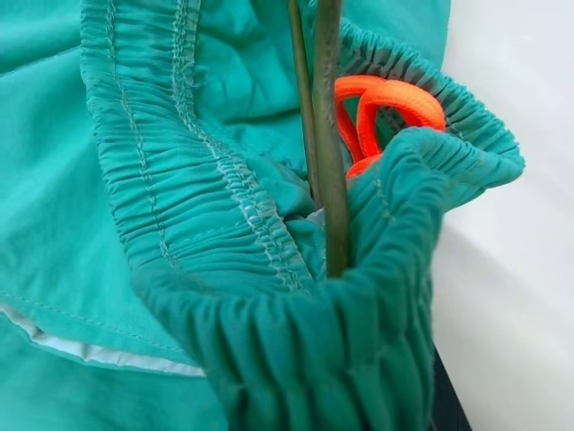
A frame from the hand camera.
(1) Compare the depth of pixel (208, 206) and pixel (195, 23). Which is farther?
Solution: pixel (195, 23)
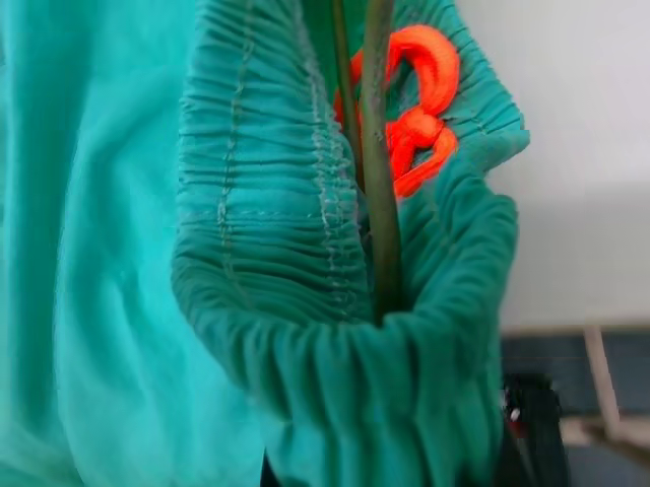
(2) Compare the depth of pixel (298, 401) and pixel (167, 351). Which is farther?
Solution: pixel (167, 351)
